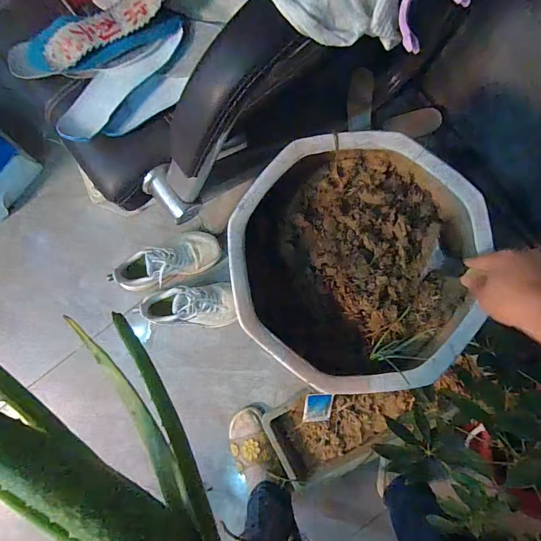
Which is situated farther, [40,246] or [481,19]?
[40,246]

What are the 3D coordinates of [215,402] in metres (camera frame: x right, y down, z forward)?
(-0.151, 0.359, 0.987)

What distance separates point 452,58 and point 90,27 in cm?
75.9

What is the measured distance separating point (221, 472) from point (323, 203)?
2.523 ft

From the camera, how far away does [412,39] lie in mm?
345

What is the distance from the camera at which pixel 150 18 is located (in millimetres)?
528

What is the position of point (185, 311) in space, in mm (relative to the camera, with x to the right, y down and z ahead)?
(-207, 101, 883)

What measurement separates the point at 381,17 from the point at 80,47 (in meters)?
0.42

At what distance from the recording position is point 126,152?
1.847 feet

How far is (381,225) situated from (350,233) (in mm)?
48

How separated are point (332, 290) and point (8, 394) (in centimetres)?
44.8

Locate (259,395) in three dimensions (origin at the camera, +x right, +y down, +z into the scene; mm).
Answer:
(-28, 332, 956)

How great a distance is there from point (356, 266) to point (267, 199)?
18.1 cm

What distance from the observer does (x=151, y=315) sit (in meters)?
0.89

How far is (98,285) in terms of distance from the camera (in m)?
0.99

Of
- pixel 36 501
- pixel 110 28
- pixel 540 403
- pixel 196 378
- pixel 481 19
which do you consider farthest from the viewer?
pixel 196 378

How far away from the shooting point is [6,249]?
3.423ft

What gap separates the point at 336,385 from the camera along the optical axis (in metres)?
0.51

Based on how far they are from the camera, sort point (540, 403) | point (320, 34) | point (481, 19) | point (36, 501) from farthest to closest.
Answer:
point (481, 19) → point (540, 403) → point (320, 34) → point (36, 501)

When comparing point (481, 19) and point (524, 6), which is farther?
point (481, 19)

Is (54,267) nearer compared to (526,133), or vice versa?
(526,133)

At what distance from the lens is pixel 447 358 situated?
0.49 meters

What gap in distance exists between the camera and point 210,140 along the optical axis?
434mm
